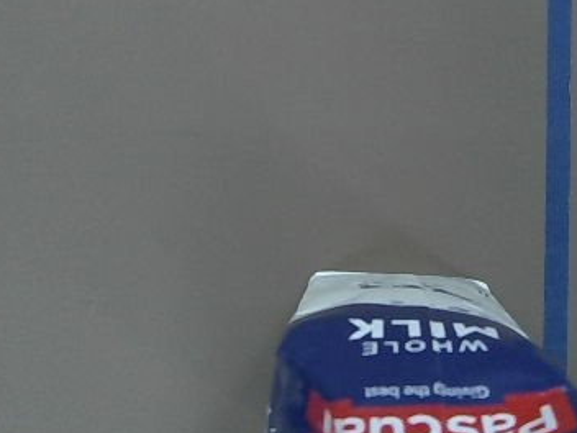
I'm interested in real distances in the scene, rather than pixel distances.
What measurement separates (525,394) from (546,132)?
162mm

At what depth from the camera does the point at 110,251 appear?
32.5 cm

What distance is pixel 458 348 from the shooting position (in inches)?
7.22

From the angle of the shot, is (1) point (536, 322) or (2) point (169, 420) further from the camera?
(2) point (169, 420)

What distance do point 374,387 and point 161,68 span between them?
0.623 ft

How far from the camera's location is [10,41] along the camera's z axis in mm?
324

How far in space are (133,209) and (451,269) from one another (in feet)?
0.436

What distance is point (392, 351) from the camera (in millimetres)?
184

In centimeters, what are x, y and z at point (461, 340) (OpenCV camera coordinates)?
(4.3, 3.0, 18.8)

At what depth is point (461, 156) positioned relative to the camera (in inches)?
11.96

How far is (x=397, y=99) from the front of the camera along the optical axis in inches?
12.03

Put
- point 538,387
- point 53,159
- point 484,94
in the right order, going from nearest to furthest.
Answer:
point 538,387 → point 484,94 → point 53,159

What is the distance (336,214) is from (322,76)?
57 mm

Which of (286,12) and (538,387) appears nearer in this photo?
(538,387)

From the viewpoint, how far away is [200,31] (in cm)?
31.4

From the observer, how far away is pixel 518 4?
0.297m

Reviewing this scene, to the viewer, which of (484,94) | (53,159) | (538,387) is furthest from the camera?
(53,159)

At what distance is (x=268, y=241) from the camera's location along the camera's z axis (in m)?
0.316

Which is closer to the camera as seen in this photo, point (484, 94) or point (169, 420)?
point (484, 94)

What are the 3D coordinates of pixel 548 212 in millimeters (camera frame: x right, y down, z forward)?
(104, -1, 301)

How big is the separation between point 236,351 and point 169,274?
0.138ft

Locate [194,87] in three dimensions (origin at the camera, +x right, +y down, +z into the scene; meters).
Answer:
(-0.039, -0.053, 0.316)
